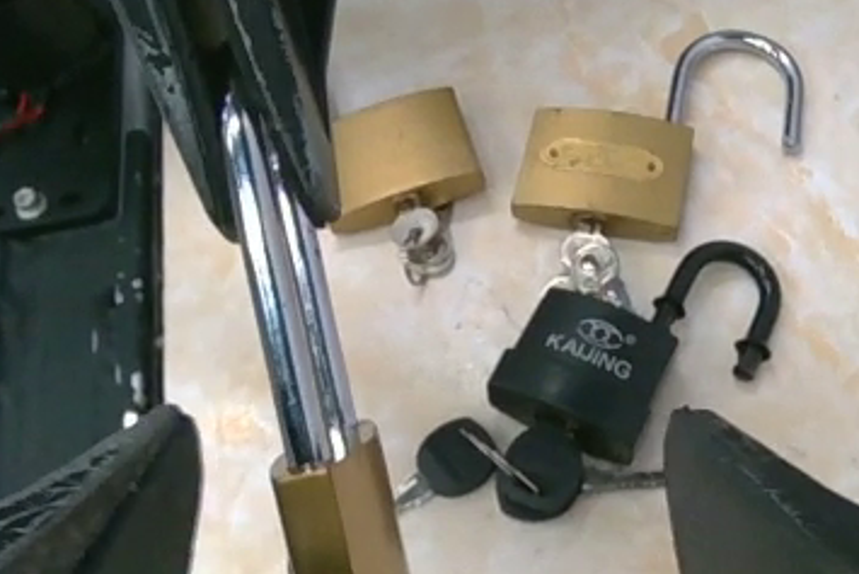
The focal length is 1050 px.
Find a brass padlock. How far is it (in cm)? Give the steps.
Position in the image: (400, 144)
Edge pixels: (375, 104), (433, 277)
Apparent span = sqrt((433 - 375)**2 + (277 - 104)**2) = 182 px
True span ~ 8.0 cm
Depth = focal length * true span / apparent span = 1050 * 8.0 / 182 = 46.2 cm
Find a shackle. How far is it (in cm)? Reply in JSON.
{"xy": [727, 42], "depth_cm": 45.7}
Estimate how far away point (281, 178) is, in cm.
16.2
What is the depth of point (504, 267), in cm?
42.1
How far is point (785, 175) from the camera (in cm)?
42.7
